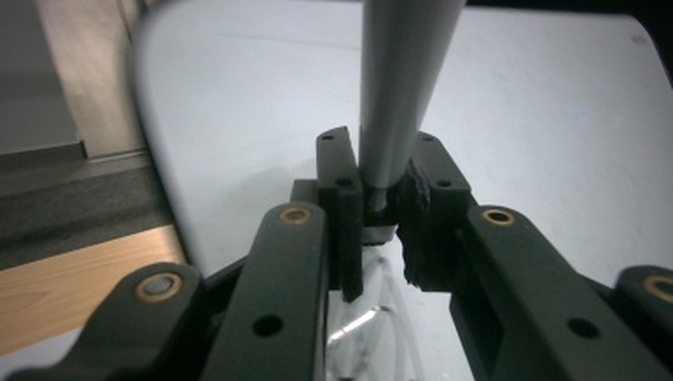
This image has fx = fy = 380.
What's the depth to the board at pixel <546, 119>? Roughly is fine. 0.20 m.
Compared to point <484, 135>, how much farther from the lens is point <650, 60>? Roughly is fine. 0.13 m.
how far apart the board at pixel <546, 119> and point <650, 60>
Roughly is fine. 0.18 m.
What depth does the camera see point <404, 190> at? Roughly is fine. 0.10 m.
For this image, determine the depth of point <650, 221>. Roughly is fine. 0.23 m.
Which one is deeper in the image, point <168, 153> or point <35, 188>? Point <35, 188>.
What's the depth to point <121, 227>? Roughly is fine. 1.20 m.
